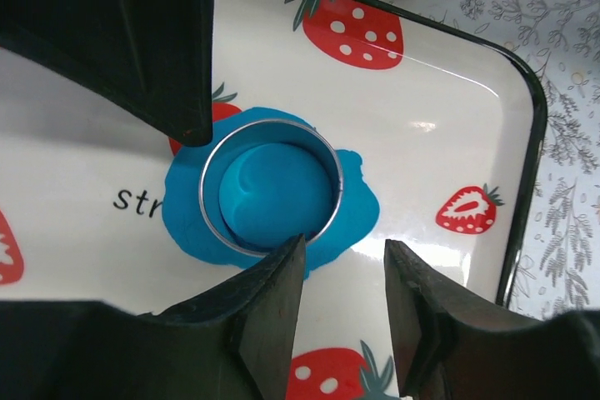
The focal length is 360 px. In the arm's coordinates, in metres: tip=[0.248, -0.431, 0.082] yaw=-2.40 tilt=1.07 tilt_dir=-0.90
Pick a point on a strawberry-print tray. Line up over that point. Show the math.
Strawberry-print tray: at (420, 100)
Going straight down, the gripper lands at: (330, 255)
Gap right in the image: about 0.057 m
Gap up in the image: about 0.099 m
Image right, in the arm's axes = (cos(yaw), sin(yaw)) = (cos(-2.40), sin(-2.40)) = (-0.737, -0.675)
Image up, in the arm's axes = (-sin(yaw), cos(yaw)) = (0.675, -0.737)
Move = gap right * image right + gap up * image up = 0.057 * (-0.737, -0.675) + 0.099 * (0.675, -0.737) = (0.025, -0.111) m
New position = tip + move = (0.248, -0.431) + (0.025, -0.111) = (0.273, -0.542) m
Distance to move = sqrt(0.025^2 + (-0.111)^2) = 0.114 m
Lined up before moving (within 0.02 m)? 0.114 >= 0.02, so no
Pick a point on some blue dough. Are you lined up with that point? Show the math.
Blue dough: at (276, 196)
Going straight down, the gripper lands at: (330, 255)
Gap right in the image: about -0.033 m
Gap up in the image: about 0.034 m
Image right, in the arm's axes = (cos(yaw), sin(yaw)) = (cos(-2.40), sin(-2.40)) = (-0.737, -0.675)
Image up, in the arm's axes = (-sin(yaw), cos(yaw)) = (0.675, -0.737)
Move = gap right * image right + gap up * image up = -0.033 * (-0.737, -0.675) + 0.034 * (0.675, -0.737) = (0.047, -0.003) m
New position = tip + move = (0.248, -0.431) + (0.047, -0.003) = (0.295, -0.434) m
Distance to move = sqrt(0.047^2 + (-0.003)^2) = 0.047 m
Lined up (within 0.02 m)? 0.047 >= 0.02, so no
